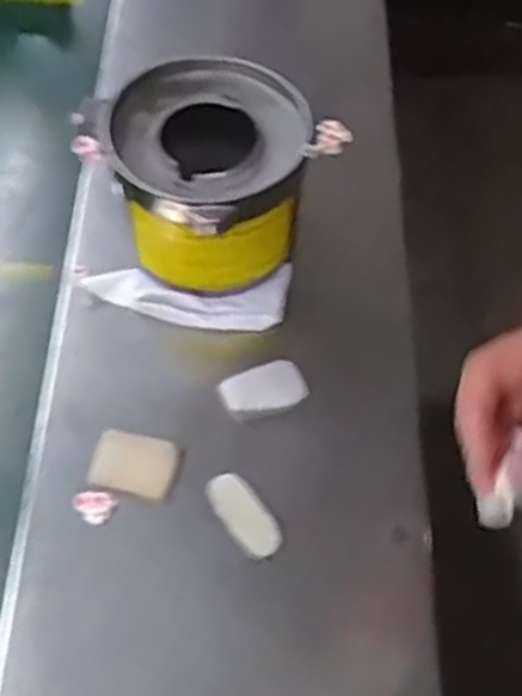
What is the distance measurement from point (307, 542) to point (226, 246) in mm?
209

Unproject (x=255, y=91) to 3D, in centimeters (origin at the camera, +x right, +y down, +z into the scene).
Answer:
(-0.4, -18.7, 58.3)

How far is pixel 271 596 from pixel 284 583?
0.012m

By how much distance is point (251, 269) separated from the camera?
57.7 cm

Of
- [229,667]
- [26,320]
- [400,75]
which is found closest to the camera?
[229,667]

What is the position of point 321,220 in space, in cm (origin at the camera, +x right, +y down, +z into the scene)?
(4.9, -10.3, 64.1)

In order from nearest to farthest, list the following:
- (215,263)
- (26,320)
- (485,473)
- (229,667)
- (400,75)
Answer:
(485,473), (229,667), (215,263), (26,320), (400,75)

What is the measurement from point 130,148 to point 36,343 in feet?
0.737

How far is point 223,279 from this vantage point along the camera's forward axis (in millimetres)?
589

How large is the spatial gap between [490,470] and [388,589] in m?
0.213

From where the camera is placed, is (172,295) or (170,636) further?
(172,295)

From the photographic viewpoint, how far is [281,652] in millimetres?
490

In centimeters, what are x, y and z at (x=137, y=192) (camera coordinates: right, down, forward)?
(-8.1, -10.2, 52.7)

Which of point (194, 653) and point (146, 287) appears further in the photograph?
point (146, 287)

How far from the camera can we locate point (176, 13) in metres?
1.218

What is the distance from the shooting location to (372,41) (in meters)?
0.812

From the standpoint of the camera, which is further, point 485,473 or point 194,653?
point 194,653

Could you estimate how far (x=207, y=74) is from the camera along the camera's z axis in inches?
23.09

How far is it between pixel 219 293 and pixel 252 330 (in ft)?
0.126

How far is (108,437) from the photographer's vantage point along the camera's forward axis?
1.797 ft

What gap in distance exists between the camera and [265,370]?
1.887 feet

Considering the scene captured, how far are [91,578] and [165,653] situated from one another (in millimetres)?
66

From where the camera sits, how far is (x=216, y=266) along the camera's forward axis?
0.572 metres
